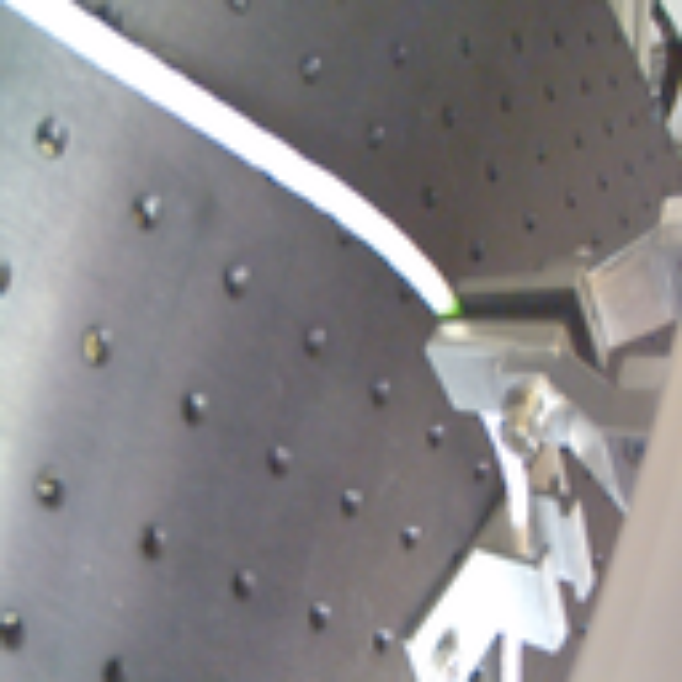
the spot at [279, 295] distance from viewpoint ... 0.137 meters
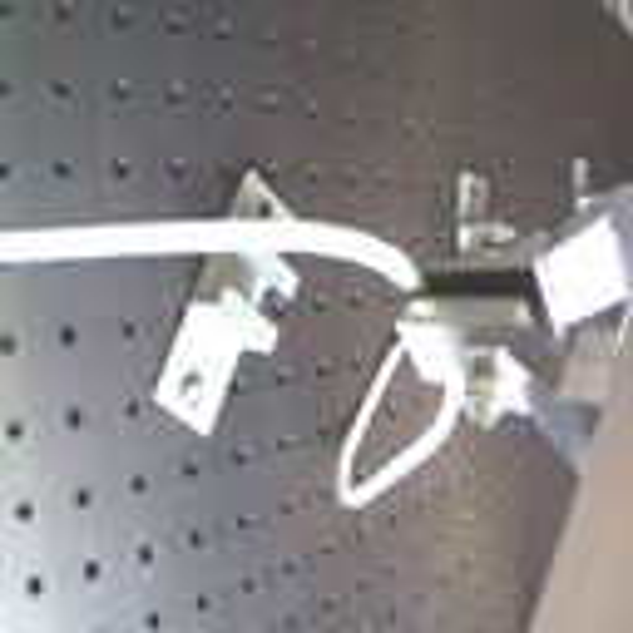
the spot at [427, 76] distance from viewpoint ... 0.312 meters
